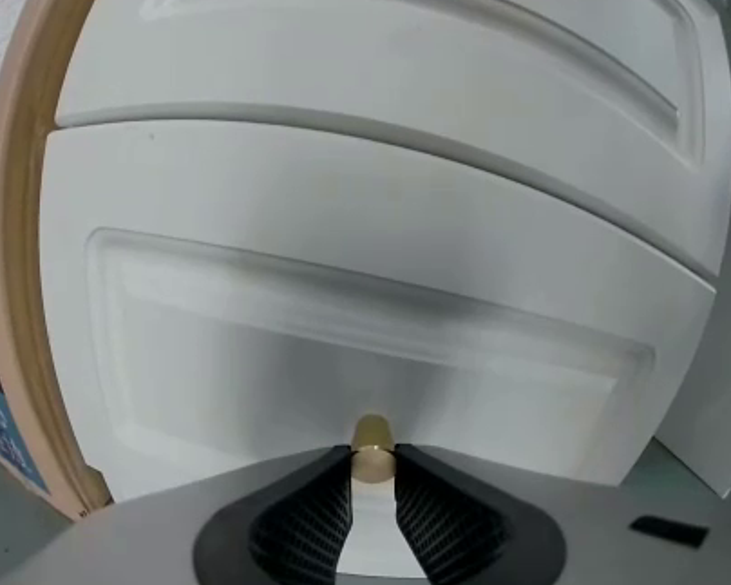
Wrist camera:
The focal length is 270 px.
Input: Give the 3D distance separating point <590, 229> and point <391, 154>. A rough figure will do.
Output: Approx. 9 centimetres
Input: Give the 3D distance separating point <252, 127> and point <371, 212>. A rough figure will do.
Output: Approx. 5 centimetres
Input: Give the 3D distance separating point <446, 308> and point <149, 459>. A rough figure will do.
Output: Approx. 19 centimetres
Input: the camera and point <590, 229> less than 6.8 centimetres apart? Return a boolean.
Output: False
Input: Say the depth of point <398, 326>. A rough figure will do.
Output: Approx. 10 centimetres
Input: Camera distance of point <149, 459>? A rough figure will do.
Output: Approx. 12 centimetres
